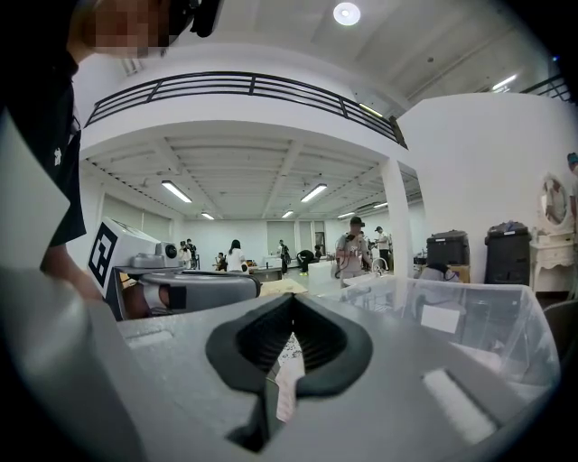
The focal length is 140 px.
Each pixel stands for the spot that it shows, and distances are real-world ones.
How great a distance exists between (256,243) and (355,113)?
5.304 meters

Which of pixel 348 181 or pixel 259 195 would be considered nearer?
pixel 348 181

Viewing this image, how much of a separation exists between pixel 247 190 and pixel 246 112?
2545mm

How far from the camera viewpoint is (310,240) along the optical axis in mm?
5618

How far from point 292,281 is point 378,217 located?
4.684 metres

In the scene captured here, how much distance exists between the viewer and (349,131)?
1.590 metres

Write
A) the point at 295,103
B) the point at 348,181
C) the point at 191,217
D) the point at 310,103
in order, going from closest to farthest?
the point at 295,103
the point at 310,103
the point at 348,181
the point at 191,217

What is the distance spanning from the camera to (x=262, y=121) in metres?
1.226

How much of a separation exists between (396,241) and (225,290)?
237.4 cm

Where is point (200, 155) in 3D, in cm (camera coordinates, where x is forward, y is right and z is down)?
(187.4, -151.9, -120.4)

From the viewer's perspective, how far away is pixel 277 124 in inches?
50.14

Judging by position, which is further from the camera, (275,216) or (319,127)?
(275,216)

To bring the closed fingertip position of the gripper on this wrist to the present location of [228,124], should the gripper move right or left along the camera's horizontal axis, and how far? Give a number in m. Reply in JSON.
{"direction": "left", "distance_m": 0.677}

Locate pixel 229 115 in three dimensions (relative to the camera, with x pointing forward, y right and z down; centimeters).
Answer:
(112.9, -65.6, -118.3)

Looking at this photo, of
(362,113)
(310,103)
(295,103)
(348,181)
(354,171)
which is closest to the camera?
(295,103)

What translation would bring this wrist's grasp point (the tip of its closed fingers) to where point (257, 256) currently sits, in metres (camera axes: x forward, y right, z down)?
(5.441, -1.423, 1.168)

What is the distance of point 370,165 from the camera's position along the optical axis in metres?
2.515

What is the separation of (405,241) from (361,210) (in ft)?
11.559

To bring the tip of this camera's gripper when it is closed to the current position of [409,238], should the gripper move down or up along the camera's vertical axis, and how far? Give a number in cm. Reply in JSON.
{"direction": "down", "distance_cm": 11.4}

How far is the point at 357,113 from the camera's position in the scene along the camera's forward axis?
204.8 cm

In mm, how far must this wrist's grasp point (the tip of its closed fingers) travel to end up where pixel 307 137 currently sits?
1821

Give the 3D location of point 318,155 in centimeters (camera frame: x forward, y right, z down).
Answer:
(224.3, 47.0, -128.5)

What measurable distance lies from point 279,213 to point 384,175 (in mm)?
3928

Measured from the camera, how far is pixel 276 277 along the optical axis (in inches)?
143.74

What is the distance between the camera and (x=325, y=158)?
7.628 ft

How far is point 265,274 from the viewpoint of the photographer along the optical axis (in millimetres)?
3553

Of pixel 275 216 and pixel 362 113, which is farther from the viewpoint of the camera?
pixel 275 216
